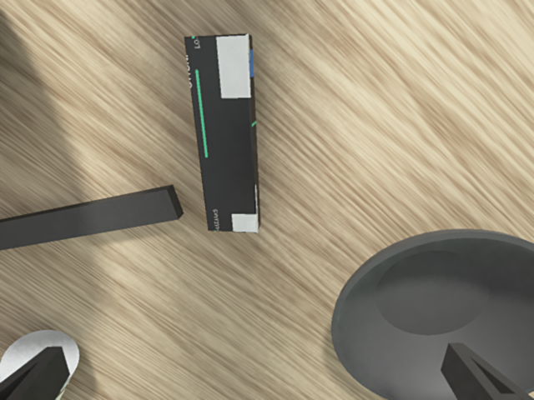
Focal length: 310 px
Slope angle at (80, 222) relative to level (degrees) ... 0
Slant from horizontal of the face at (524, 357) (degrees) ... 55
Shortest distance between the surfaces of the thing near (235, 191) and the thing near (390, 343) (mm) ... 50
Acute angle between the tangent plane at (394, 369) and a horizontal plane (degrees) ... 49
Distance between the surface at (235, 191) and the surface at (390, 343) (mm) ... 128
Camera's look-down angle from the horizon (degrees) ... 65
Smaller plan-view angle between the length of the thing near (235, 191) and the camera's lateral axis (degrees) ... 88
